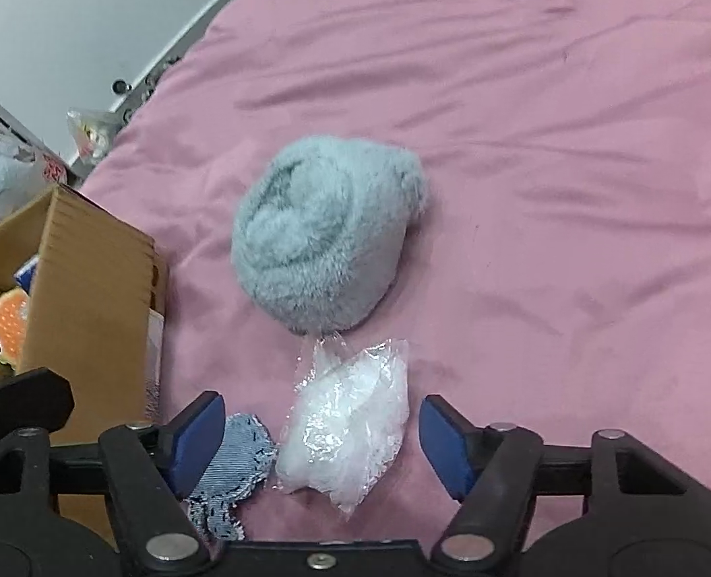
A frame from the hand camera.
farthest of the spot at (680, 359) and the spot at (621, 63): spot at (621, 63)
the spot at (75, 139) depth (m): 1.121
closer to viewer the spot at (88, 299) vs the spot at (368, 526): spot at (368, 526)
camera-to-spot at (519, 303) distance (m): 0.215
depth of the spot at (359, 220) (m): 0.205
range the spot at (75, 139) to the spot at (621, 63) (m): 1.269
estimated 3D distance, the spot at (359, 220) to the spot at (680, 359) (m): 0.147
